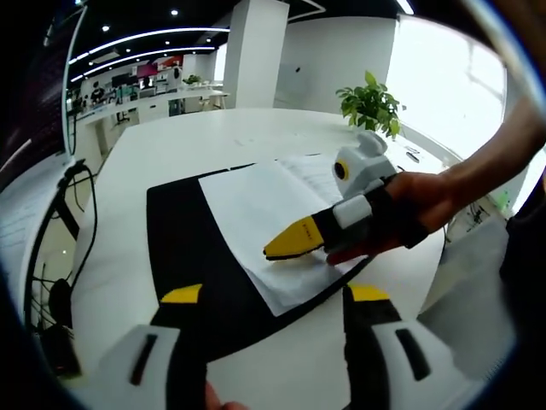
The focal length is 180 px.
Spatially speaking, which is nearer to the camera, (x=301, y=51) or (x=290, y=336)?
(x=290, y=336)

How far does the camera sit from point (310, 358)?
0.428 ft

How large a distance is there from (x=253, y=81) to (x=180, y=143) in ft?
8.508

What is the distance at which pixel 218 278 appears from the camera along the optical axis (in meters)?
0.193

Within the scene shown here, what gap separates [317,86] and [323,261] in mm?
3200

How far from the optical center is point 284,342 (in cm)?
14.4

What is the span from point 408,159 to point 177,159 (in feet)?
3.464

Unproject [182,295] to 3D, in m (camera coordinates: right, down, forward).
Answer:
(-0.053, 0.052, 0.084)

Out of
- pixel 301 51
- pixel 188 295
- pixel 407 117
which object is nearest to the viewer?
pixel 188 295

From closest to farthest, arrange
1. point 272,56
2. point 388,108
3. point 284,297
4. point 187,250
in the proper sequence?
point 284,297 → point 187,250 → point 388,108 → point 272,56

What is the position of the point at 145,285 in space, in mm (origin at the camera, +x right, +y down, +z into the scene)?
(-157, 98, 160)

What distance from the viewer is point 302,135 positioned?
66.2 cm

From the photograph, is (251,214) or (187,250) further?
(251,214)

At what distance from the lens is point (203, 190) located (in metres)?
0.314

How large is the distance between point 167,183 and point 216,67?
7.081 metres

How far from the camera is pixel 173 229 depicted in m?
0.236

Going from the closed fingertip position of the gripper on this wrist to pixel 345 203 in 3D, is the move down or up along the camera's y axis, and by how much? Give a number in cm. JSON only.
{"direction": "up", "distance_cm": 6.0}

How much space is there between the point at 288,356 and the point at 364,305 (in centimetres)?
12.0

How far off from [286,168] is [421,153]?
1405mm

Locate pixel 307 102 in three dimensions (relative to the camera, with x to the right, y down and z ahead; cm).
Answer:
(58.8, -184.4, 283.7)

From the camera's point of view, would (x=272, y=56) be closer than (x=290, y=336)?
No

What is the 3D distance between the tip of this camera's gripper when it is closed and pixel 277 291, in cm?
8.3

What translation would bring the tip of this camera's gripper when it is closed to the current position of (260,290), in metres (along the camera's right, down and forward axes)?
(-0.020, 0.038, 0.071)

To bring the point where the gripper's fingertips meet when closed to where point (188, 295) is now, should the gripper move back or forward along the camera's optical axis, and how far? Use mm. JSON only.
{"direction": "back", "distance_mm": 29}

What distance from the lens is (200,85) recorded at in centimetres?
403.3

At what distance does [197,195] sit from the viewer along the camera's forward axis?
0.998 feet

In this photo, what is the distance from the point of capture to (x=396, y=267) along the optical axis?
228 millimetres
